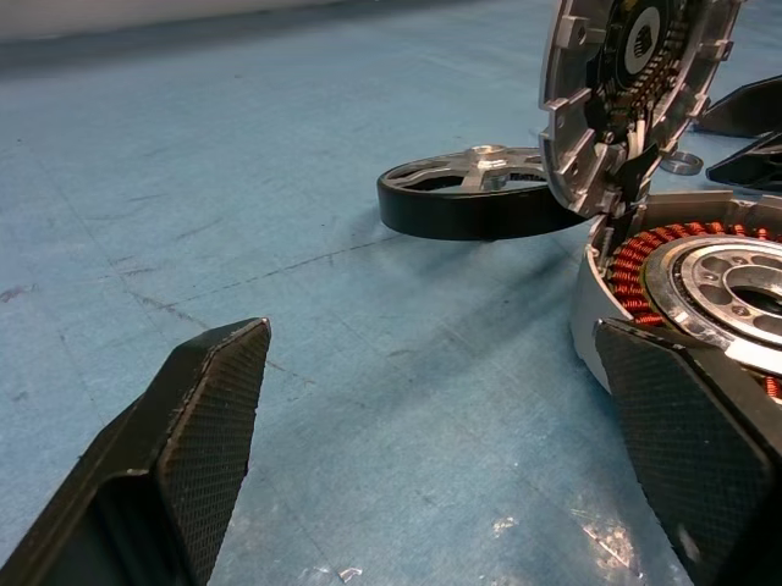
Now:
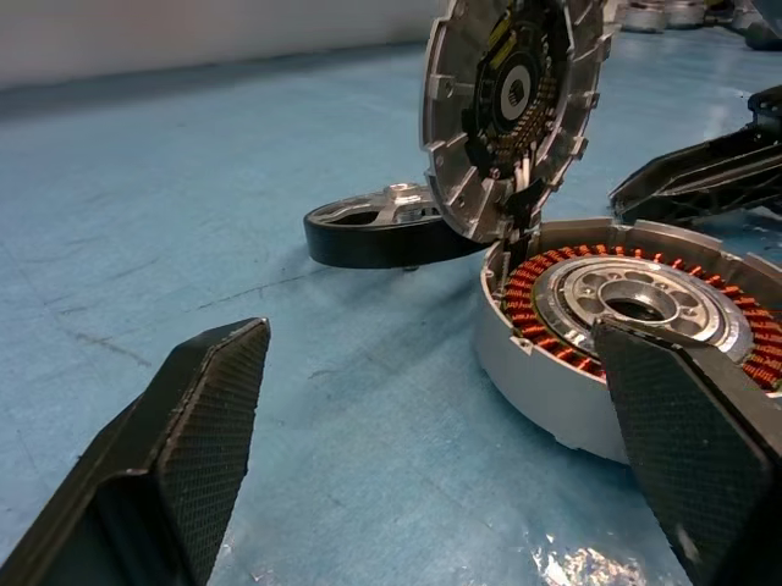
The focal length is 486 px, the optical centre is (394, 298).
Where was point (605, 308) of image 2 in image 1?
[733, 298]
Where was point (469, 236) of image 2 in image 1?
[576, 209]
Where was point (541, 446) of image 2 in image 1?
hidden
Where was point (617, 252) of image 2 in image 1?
[737, 231]
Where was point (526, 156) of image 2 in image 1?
[641, 118]
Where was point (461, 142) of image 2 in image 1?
[583, 99]
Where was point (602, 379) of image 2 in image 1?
hidden
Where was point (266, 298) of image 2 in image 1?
[337, 266]
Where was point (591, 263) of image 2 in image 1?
[710, 244]
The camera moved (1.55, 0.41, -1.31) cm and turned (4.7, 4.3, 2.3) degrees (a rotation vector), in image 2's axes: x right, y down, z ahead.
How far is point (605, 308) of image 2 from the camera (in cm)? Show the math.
In image 1: (733, 298)
Lens distortion: small
Corrected for the turn = (733, 298) rotated by (-4.7, -4.3, -2.3) degrees = (683, 325)
Disparity in x = 683 - 605 = 78 px
Pixels from centre = 683 - 394 = 289 px
Depth = (focal length · move right - pixels from centre · move ahead) / disparity = (486 · 1.55 - 289 · (-1.31)) / 78 = (753.3 - (-378.59)) / 78 = 1131.89 / 78 = 14.5 cm
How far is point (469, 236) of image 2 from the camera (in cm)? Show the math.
In image 1: (576, 209)
Lens distortion: small
Corrected for the turn = (576, 209) rotated by (-4.7, -4.3, -2.3) degrees = (531, 245)
Disparity in x = 531 - 469 = 62 px
Pixels from centre = 531 - 394 = 137 px
Depth = (focal length · move right - pixels from centre · move ahead) / disparity = (486 · 1.55 - 137 · (-1.31)) / 62 = (753.3 - (-179.47)) / 62 = 932.77 / 62 = 15.0 cm
